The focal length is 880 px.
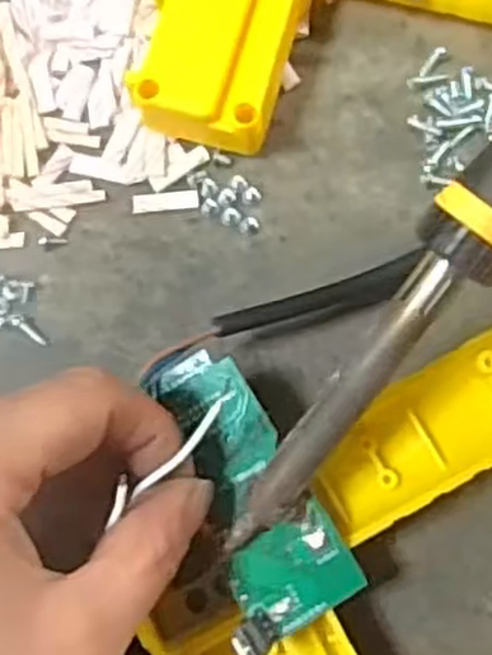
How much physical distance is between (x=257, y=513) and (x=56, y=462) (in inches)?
2.50

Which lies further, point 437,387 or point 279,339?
point 279,339

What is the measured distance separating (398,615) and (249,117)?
16.1cm

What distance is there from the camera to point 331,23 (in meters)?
0.324

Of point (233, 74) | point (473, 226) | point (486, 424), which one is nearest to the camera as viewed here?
point (473, 226)

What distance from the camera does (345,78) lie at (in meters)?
0.318

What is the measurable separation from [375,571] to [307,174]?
13.3cm

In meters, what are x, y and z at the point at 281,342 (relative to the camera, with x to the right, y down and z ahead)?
(0.012, 0.004, 0.298)

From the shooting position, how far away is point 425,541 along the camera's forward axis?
27.6 cm

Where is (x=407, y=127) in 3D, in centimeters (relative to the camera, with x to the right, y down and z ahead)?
(5.8, -7.2, 31.0)

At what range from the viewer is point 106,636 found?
202 millimetres

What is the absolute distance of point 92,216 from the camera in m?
0.310

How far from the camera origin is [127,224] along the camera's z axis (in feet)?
1.012

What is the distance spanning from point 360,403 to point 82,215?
0.430ft

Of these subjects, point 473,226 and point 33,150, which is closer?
point 473,226

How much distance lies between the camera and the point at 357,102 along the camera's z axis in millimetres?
315

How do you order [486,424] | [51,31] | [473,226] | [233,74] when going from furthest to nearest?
[51,31] → [233,74] → [486,424] → [473,226]

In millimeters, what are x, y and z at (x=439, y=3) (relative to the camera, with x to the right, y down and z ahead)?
(70, -117, 307)

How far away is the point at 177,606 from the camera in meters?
0.273

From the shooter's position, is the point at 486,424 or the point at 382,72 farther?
the point at 382,72

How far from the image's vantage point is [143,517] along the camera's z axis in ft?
0.728

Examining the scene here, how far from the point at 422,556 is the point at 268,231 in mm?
115

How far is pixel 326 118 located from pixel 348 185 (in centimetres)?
2.8
